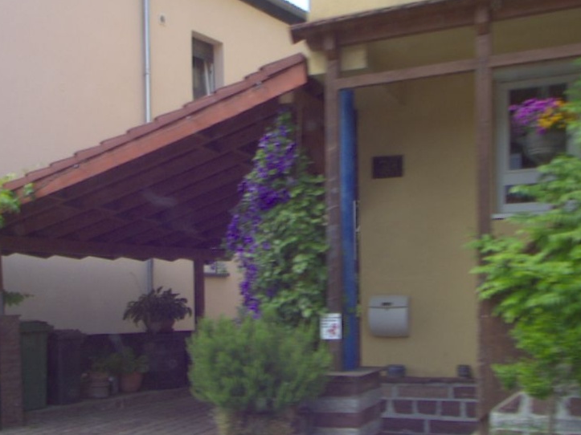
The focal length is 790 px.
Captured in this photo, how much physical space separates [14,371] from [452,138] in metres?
5.37

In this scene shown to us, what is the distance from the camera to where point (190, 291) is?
13092 mm

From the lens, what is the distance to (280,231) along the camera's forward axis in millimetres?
6745

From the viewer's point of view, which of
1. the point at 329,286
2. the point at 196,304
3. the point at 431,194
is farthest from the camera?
the point at 196,304

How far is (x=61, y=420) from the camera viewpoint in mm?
9147

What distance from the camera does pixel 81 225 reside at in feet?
30.9

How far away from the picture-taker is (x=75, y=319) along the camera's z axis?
36.1ft

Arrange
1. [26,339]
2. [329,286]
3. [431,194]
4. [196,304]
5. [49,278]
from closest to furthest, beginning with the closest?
[329,286]
[431,194]
[26,339]
[49,278]
[196,304]

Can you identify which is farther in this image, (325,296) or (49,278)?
(49,278)

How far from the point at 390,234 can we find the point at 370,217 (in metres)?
0.27

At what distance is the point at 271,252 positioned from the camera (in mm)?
6759

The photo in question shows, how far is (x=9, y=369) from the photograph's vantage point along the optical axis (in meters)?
8.70

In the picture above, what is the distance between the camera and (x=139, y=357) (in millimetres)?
10991

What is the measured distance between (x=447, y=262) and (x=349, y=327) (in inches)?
59.8

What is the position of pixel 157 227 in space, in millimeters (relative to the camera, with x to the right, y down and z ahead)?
(-1742, 121, 10190)

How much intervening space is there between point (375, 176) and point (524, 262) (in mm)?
3046

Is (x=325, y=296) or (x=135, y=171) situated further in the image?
(x=135, y=171)

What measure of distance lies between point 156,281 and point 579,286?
322 inches

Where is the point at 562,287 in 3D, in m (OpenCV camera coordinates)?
(1.85, 0.47, 5.52)

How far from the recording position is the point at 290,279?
21.9 feet

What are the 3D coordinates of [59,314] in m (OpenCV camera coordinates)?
(-3.24, 1.29, 10.78)

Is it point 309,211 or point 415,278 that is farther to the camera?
point 415,278

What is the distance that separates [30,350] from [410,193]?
4800 mm
